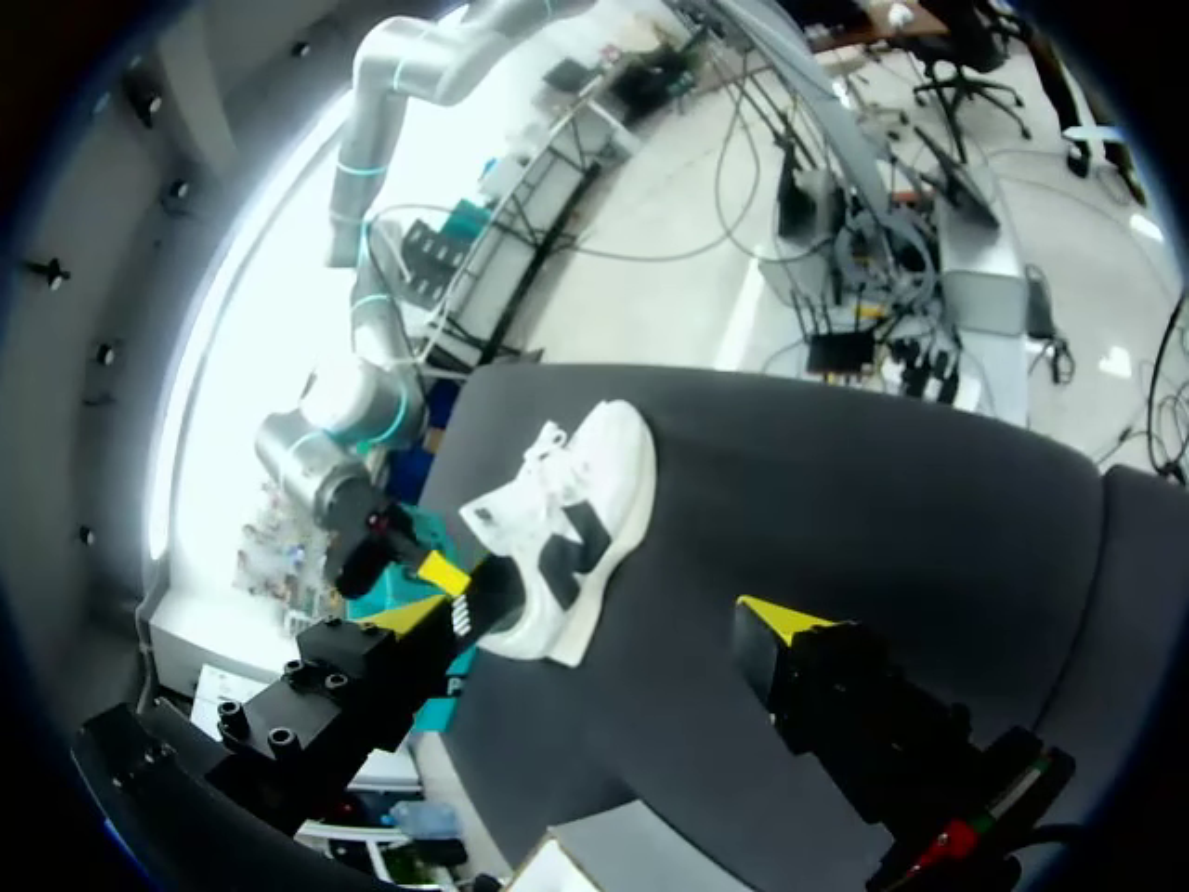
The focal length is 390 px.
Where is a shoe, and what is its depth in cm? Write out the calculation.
Position in the image: (571, 515)
Edges: (489, 493), (621, 558)
Span in the image = √((621 - 489)² + (558 - 493)²) = 147 px
Physical span ≈ 14.0 cm
Depth = focal length · physical span / span in the image = 390 · 14.0 / 147 = 37.1 cm
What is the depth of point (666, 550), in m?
0.351
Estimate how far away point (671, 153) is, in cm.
237.0
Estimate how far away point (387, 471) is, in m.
2.602
